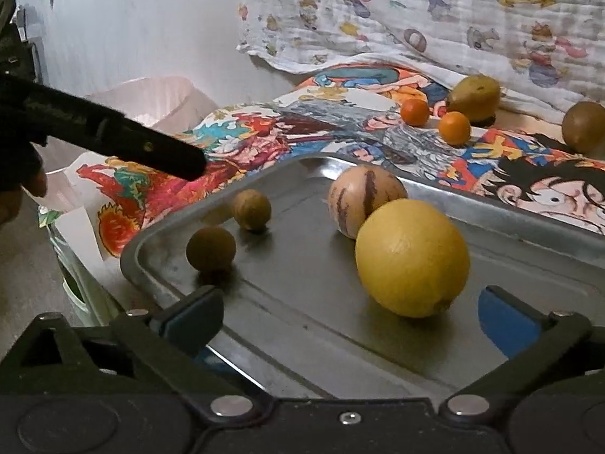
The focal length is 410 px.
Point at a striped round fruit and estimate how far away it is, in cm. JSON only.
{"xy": [362, 192], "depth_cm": 24.3}
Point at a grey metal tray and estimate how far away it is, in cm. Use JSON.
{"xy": [589, 252], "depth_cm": 23.5}
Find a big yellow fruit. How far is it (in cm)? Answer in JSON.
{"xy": [412, 257], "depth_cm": 17.5}
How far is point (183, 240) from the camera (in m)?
0.254
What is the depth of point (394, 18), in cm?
54.8
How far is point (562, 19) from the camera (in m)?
0.400
